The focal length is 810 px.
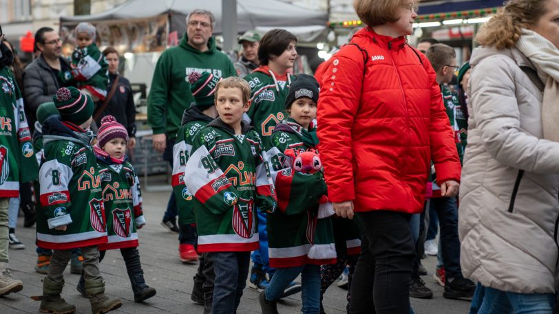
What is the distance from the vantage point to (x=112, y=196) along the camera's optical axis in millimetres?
5984

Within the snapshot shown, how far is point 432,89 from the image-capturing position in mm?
4523

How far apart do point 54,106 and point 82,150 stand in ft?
2.10

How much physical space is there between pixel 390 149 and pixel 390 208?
30cm

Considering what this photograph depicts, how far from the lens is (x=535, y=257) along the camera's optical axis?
3543mm

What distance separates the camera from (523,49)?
11.9ft

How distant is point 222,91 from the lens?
5031 millimetres

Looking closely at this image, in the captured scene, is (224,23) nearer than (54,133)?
No

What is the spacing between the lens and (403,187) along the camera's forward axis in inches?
164

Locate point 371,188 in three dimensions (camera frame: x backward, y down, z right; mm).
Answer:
(-4105, 160, 463)

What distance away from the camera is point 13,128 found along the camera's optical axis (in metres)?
6.40

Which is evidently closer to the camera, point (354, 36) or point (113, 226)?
point (354, 36)

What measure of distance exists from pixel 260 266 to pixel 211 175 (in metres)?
1.90

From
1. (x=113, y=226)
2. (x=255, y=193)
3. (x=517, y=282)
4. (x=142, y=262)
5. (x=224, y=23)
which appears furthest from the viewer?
(x=224, y=23)

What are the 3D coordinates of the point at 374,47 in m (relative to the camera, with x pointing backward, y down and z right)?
(-4.28, -0.58, 0.50)

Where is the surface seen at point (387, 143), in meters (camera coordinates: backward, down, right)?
(-4.14, -0.07, 0.55)

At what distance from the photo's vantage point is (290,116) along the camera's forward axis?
17.9ft

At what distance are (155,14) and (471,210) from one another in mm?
12918

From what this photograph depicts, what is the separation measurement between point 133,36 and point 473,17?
7670mm

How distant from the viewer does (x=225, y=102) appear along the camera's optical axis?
4.97 metres

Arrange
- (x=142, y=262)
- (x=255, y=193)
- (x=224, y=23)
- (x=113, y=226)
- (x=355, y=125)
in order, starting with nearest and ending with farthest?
(x=355, y=125)
(x=255, y=193)
(x=113, y=226)
(x=142, y=262)
(x=224, y=23)

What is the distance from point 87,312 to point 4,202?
3.91 feet

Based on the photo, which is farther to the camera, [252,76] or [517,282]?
[252,76]
